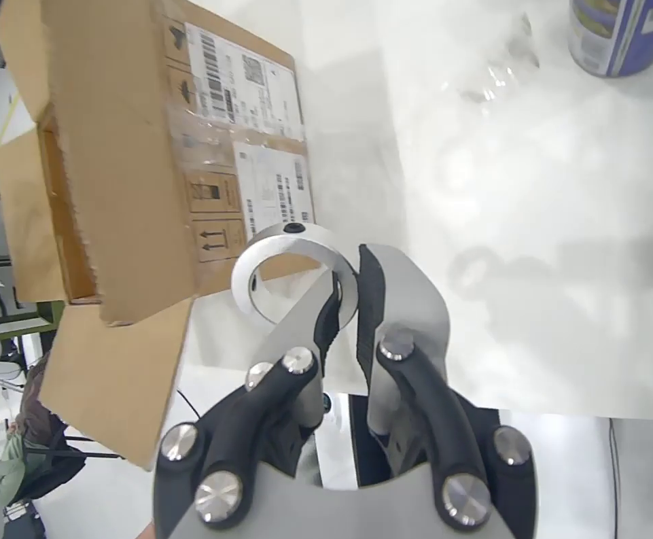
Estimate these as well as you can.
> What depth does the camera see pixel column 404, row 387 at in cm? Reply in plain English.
Somewhere near 7.5 cm.
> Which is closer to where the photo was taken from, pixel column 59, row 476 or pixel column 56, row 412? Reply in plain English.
Pixel column 56, row 412 is nearer the lens.
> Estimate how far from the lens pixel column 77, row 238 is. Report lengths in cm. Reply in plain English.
44.8 cm or so.
